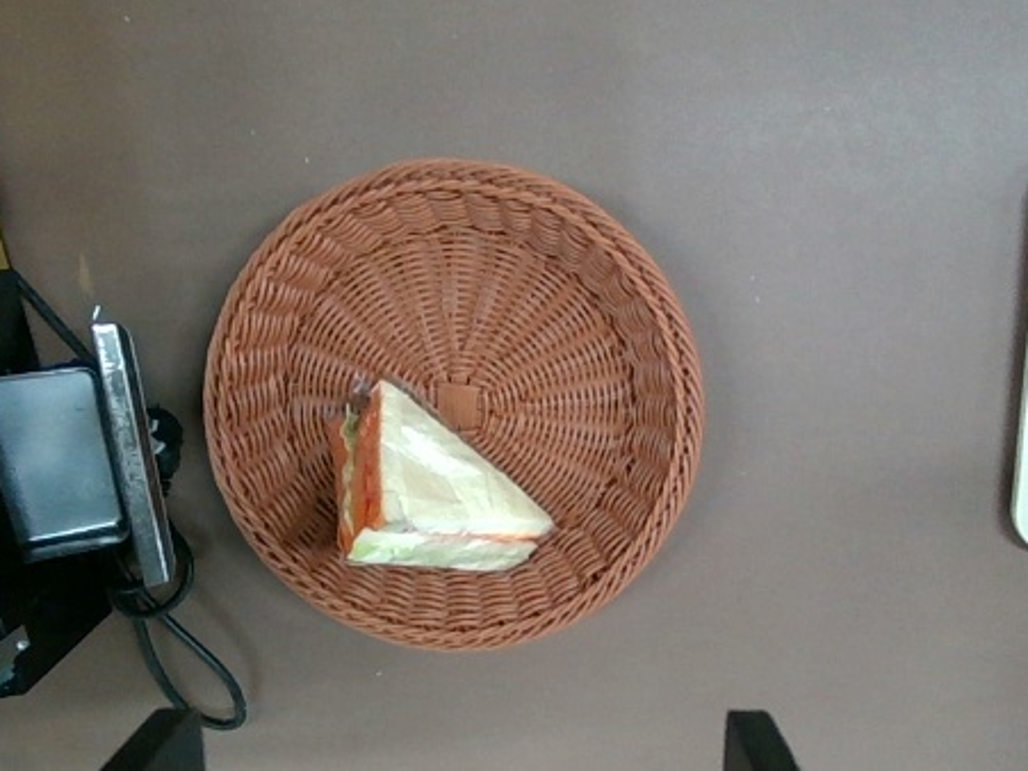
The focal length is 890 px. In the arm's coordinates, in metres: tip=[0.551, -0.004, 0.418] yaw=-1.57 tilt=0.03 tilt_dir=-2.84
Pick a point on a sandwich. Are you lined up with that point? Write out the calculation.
Sandwich: at (429, 487)
Where the gripper would land: (507, 397)
Error right in the image ≈ -0.042 m
Error up in the image ≈ -0.038 m
Image right, in the arm's axes = (cos(yaw), sin(yaw)) = (cos(-1.57), sin(-1.57)) = (0.001, -1.000)
Image up, in the arm's axes = (-sin(yaw), cos(yaw)) = (1.000, 0.001)
Move = error right × image right + error up × image up = -0.042 × (0.001, -1.000) + (-0.038) × (1.000, 0.001) = (-0.038, 0.042) m
Goal = tip + move = (0.551, -0.004) + (-0.038, 0.042) = (0.513, 0.038) m
Distance to move = √((-0.038)² + 0.042²) = 0.057 m
Lined up (within 0.02 m)? 0.057 ≥ 0.02, so no
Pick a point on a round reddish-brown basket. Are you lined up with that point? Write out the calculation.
Round reddish-brown basket: at (555, 290)
Where the gripper would land: (507, 397)
Error right in the image ≈ 0.030 m
Error up in the image ≈ 0.065 m
Image right, in the arm's axes = (cos(yaw), sin(yaw)) = (cos(-1.57), sin(-1.57)) = (0.001, -1.000)
Image up, in the arm's axes = (-sin(yaw), cos(yaw)) = (1.000, 0.001)
Move = error right × image right + error up × image up = 0.030 × (0.001, -1.000) + 0.065 × (1.000, 0.001) = (0.065, -0.030) m
Goal = tip + move = (0.551, -0.004) + (0.065, -0.030) = (0.616, -0.034) m
Distance to move = √(0.065² + (-0.030)²) = 0.072 m
Lined up (within 0.02 m)? 0.072 ≥ 0.02, so no
